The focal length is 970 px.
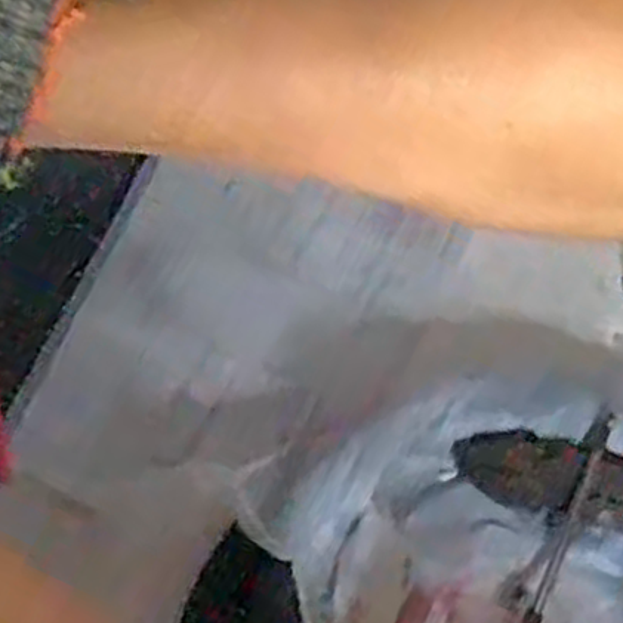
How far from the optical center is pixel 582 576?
48.6 centimetres

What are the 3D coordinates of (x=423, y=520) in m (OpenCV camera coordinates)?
(0.060, 0.110, 0.510)

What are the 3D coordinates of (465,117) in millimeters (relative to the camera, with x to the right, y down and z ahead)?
(38, -48, 235)

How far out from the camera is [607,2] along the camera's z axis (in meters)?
0.215

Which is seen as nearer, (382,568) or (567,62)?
(567,62)

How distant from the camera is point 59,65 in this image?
22.7cm

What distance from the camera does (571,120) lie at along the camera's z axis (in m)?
0.233

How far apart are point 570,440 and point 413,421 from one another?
0.275 ft

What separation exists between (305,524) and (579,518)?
0.142m

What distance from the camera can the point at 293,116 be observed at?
0.787ft

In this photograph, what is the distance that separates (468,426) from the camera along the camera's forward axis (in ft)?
1.686

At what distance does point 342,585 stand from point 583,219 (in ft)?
0.985

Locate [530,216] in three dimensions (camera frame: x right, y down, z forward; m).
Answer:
(0.060, -0.026, 0.257)

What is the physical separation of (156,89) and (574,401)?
34.1 centimetres

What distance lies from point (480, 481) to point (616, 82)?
1.044 feet

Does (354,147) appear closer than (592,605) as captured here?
Yes

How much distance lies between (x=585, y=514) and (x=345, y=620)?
133mm

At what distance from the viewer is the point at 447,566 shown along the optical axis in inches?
19.80

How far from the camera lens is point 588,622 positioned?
1.570 ft

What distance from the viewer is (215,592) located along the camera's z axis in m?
0.491
